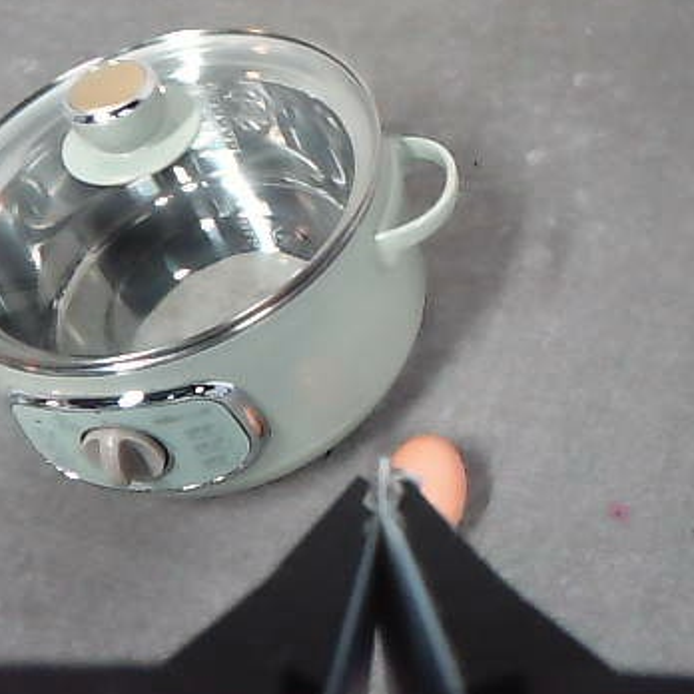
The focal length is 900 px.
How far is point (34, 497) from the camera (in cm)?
51.4
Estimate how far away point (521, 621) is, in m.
0.09
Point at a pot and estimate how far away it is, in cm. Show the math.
Location: (316, 357)
Endpoints: (5, 394), (382, 132)
Size in pixels = √((382 - 5)² + (394 - 132)²) = 459 px
Real size ≈ 21.9 cm
Distance from the camera = focal length · real size / size in pixels = 900 · 21.9 / 459 = 42.9 cm
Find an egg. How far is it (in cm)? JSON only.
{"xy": [433, 471], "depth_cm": 43.6}
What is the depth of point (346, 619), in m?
0.09
